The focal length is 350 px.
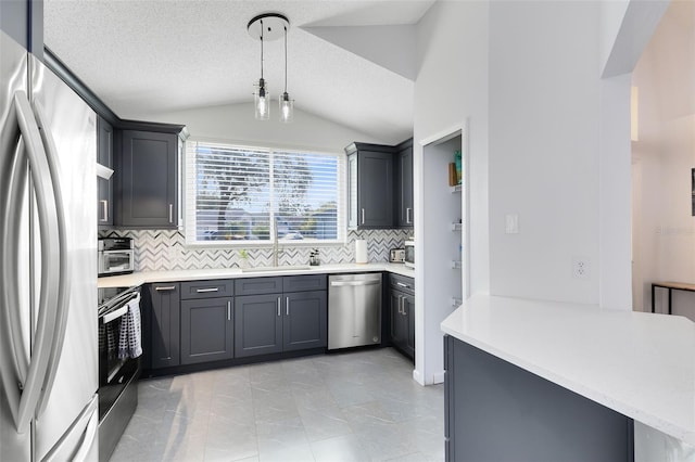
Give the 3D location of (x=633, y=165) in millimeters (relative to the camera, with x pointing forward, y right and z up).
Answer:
(3254, 2648, 608)

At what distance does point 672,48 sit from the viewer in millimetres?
3094

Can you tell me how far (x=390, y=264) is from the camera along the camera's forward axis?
444 cm

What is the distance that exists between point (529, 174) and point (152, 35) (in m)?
2.69

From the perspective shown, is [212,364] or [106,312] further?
[212,364]

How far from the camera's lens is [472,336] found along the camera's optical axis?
1.37m

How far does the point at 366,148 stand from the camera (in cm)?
432

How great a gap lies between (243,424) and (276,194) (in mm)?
2613

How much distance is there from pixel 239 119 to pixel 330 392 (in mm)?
3130

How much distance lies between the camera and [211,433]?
234 cm

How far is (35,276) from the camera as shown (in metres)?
0.86

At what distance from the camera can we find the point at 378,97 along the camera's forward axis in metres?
3.56

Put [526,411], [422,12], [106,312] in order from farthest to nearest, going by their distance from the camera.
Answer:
[422,12] > [106,312] > [526,411]

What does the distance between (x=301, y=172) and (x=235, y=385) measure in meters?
2.54

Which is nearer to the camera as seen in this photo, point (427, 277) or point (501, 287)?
point (501, 287)

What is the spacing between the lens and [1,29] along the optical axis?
2.59ft

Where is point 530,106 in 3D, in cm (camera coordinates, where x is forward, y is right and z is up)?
(209, 109, 74)

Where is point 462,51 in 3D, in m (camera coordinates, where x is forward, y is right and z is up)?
(2.51, 0.82, 1.28)

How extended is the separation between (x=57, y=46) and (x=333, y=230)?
10.2 feet

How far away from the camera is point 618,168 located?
1778 millimetres

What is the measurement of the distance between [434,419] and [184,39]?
3299mm

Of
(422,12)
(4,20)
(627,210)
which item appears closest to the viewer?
(4,20)

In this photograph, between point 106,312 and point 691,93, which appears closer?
point 106,312
